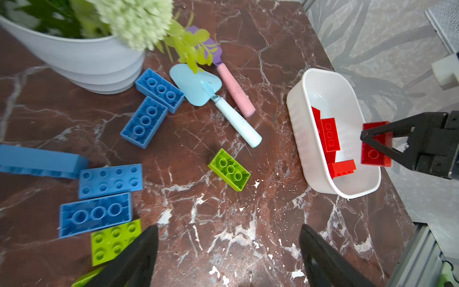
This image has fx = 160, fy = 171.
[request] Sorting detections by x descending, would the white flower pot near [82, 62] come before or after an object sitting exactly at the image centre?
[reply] after
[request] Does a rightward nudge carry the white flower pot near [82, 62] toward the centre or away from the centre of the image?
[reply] toward the centre
